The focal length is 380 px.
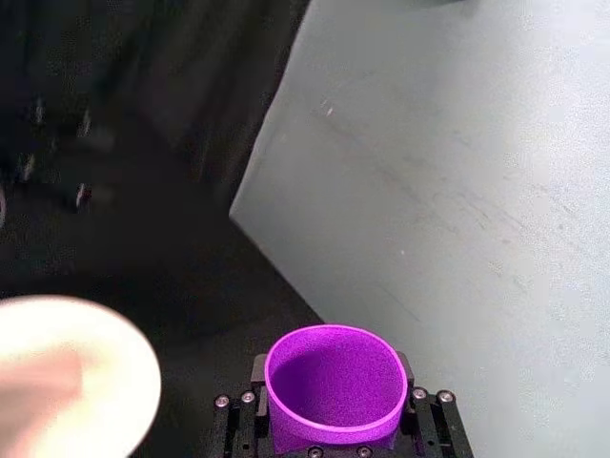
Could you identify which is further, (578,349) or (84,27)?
(84,27)

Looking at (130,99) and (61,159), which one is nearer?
(61,159)

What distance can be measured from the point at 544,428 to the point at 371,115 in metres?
0.64

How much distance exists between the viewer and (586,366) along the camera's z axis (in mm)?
576

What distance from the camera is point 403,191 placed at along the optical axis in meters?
0.74

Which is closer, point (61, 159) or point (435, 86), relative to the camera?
point (61, 159)

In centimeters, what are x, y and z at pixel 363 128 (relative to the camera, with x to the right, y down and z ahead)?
(12.3, -21.1, 78.5)

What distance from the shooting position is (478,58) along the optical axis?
2.100 feet

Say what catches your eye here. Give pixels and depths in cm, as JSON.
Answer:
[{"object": "cup", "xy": [333, 385], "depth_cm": 16.2}]

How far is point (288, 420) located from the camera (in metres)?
0.12

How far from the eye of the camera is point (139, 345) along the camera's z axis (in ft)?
0.90

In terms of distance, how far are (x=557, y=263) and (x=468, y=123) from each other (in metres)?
0.27

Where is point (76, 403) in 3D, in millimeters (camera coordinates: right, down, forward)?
(-169, 129, 275)

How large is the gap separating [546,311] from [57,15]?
973 millimetres

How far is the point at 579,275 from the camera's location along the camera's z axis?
57.3cm

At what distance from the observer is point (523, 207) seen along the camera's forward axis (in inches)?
24.13

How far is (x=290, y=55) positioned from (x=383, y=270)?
21.42 inches

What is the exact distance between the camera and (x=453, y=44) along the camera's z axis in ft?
2.18
